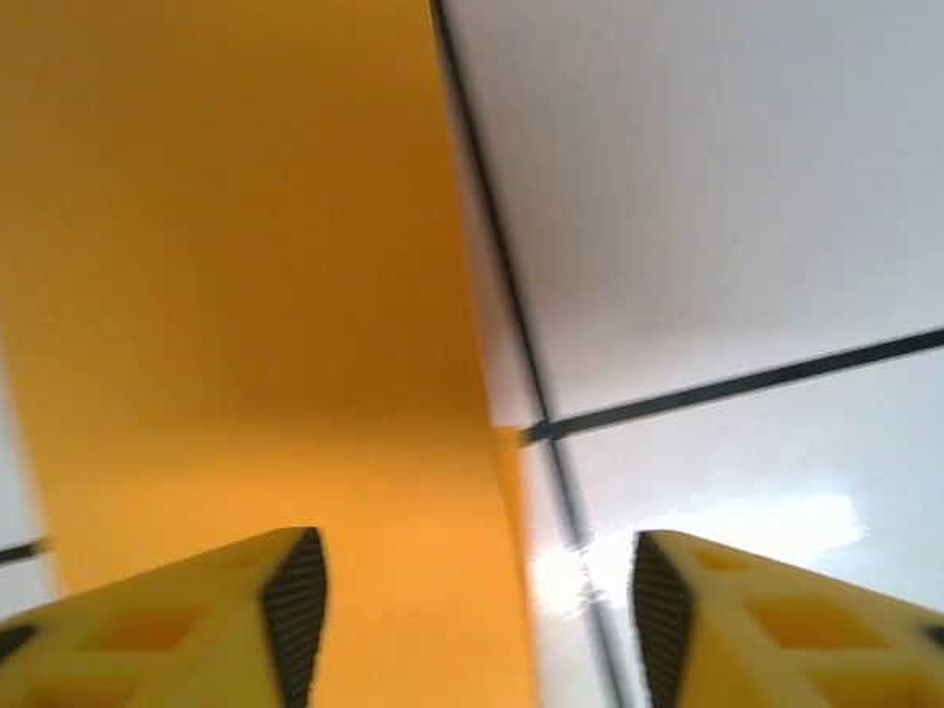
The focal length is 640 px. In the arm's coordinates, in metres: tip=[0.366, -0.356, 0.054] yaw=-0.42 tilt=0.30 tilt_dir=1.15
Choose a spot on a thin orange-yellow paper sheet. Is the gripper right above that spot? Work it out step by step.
Thin orange-yellow paper sheet: at (203, 126)
Where the gripper would land: (477, 453)
Gap right in the picture ≈ -0.056 m
Gap up in the picture ≈ 0.068 m
Picture right, in the arm's axes = (cos(yaw), sin(yaw)) = (cos(-0.42), sin(-0.42)) = (0.913, -0.408)
Picture up, in the arm's axes = (-sin(yaw), cos(yaw)) = (0.408, 0.913)
Move = gap right × picture right + gap up × picture up = -0.056 × (0.913, -0.408) + 0.068 × (0.408, 0.913) = (-0.023, 0.085) m
Target = tip + move = (0.366, -0.356) + (-0.023, 0.085) = (0.343, -0.271) m
Length of the move = √((-0.023)² + 0.085²) = 0.088 m
Lined up (within 0.02 m)? 0.088 ≥ 0.02, so no
